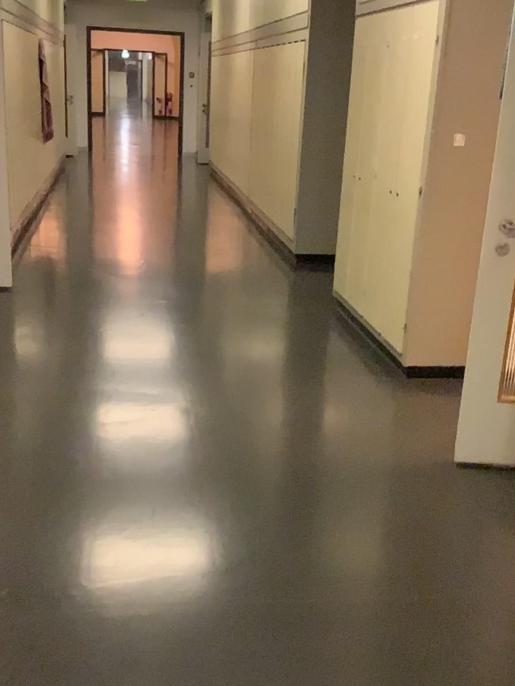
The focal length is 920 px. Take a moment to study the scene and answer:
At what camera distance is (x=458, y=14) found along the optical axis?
173 inches

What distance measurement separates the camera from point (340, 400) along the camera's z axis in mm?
4342

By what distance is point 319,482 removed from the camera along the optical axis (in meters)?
3.46

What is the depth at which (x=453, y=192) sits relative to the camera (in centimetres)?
460

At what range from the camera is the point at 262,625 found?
2532 mm

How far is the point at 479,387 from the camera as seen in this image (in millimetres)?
3601

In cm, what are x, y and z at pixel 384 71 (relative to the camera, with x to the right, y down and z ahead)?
(68, -145, 500)

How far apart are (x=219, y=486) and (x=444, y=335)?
180cm

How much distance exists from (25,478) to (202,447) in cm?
73

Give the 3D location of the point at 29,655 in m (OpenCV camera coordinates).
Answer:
(-0.59, 0.81, 2.34)

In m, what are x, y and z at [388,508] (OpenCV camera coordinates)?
(0.47, 0.59, 3.28)

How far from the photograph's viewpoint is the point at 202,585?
107 inches

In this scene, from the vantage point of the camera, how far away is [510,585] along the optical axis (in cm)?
280

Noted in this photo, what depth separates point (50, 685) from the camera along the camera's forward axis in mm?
2223
